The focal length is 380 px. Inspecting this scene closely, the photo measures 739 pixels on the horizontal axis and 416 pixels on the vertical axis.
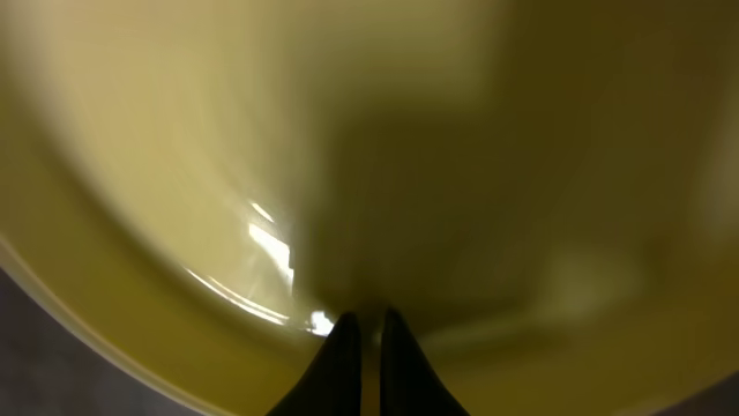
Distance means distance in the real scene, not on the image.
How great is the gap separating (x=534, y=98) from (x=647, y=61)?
23mm

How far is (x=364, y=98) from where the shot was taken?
0.281 ft

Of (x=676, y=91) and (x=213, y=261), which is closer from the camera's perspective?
(x=676, y=91)

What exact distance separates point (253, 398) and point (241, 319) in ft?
0.067

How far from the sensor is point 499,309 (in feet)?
0.326

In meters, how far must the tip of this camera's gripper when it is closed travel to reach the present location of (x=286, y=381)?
0.025

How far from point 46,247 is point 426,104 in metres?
0.094

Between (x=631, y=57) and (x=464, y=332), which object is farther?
(x=464, y=332)

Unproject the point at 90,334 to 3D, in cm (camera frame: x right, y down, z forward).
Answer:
(-6.5, 3.0, 8.8)

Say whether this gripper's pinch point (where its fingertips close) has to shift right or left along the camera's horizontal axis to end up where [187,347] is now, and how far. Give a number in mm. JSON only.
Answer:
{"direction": "left", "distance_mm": 45}

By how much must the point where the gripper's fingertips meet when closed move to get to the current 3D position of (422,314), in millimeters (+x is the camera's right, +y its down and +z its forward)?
(15, -5, 7)

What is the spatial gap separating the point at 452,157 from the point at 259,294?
0.063 meters

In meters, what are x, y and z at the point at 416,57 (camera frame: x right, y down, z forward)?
(0.011, -0.033, 0.082)

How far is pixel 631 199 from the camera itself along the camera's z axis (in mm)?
89

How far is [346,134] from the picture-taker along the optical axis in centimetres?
8.9

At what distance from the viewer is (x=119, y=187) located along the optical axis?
0.092 m

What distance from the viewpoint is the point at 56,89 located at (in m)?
0.083

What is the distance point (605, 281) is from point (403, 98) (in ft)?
0.227

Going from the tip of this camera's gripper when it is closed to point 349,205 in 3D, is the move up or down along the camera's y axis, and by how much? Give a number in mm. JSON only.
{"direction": "up", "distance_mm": 35}

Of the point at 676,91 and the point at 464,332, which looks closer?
the point at 676,91

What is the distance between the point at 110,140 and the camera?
8.9cm

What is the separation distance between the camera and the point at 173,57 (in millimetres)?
83

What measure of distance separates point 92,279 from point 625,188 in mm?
130

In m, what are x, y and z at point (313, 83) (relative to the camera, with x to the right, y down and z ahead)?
(-0.012, -0.028, 0.085)

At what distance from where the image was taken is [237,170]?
93 mm
